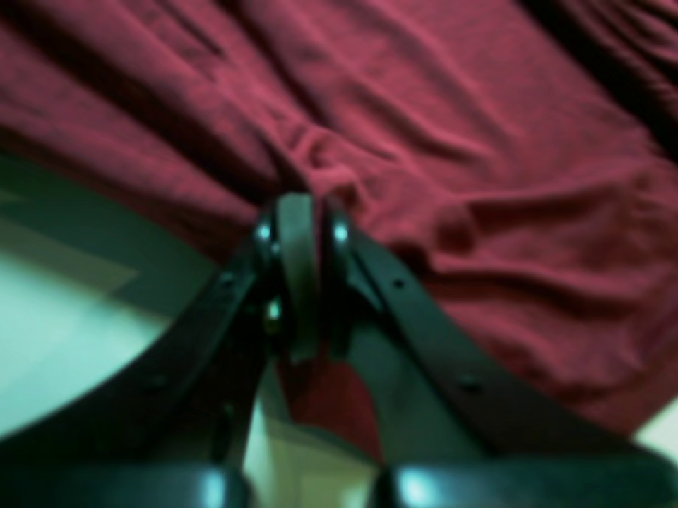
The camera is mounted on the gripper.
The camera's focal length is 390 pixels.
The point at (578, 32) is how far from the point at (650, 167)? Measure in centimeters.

Roughly 7.7 cm.

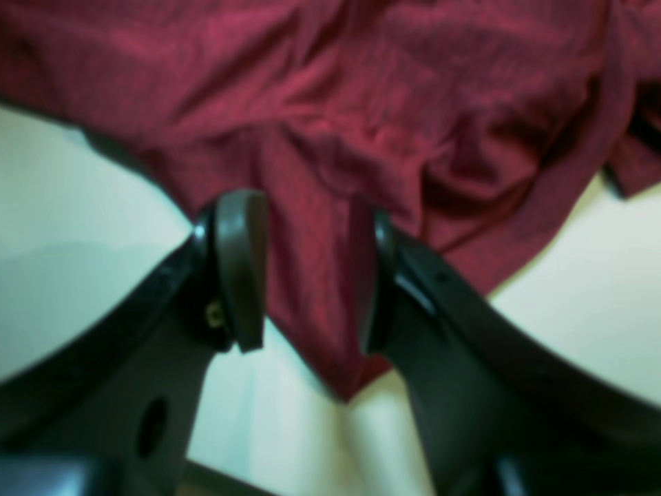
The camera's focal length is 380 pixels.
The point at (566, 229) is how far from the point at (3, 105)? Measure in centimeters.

Roughly 26.0 cm.

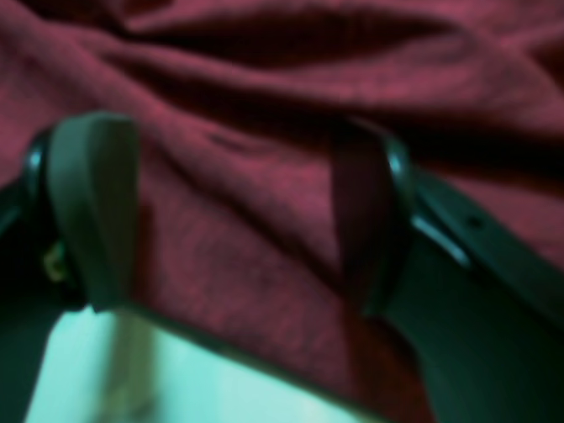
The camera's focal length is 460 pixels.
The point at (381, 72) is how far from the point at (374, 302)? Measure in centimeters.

Roughly 6.3 cm.

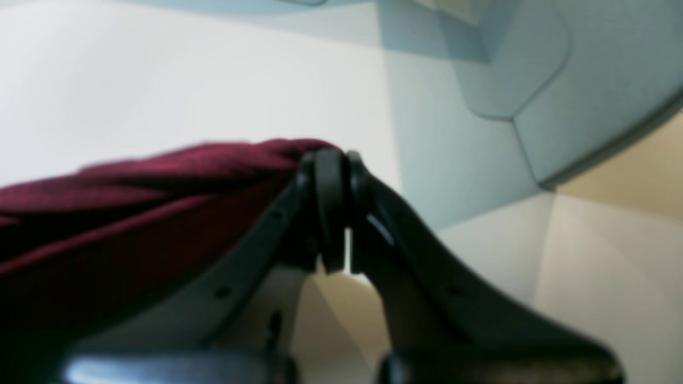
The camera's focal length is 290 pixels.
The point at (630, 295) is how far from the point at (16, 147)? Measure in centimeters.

Roughly 59.7 cm.

